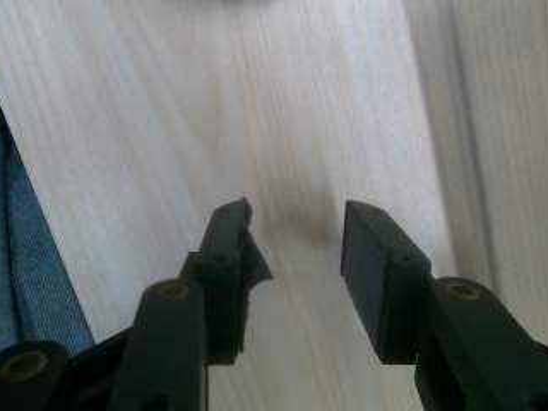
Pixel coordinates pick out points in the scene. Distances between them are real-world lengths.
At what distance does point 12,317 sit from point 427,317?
0.572ft

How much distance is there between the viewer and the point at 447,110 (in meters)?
0.116

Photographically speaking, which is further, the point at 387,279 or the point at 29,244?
the point at 29,244

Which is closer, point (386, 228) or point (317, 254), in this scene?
point (386, 228)

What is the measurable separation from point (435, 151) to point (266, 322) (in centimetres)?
8.1

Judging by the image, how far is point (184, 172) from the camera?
0.119 meters

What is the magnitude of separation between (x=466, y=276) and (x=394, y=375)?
0.147 ft

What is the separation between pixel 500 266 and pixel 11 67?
0.170 meters

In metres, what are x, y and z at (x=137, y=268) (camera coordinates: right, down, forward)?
(-0.047, 0.021, 0.126)

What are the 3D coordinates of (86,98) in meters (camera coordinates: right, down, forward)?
(-0.058, -0.033, 0.114)

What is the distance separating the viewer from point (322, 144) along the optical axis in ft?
0.388

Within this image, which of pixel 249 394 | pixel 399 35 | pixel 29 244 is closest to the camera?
pixel 399 35

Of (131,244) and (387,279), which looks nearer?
(387,279)

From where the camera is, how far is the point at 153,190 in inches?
4.74

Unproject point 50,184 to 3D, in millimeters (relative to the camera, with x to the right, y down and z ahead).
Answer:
(-73, -7, 119)

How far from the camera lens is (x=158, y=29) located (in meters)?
0.110

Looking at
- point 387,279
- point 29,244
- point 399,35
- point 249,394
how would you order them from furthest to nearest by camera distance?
point 29,244 > point 249,394 > point 399,35 > point 387,279

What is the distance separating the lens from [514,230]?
12.5 cm

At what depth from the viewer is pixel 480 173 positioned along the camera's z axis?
12.1 cm

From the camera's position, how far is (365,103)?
11.6cm

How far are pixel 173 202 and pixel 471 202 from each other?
9.7cm

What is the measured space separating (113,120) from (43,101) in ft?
0.074

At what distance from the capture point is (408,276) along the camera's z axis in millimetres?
70
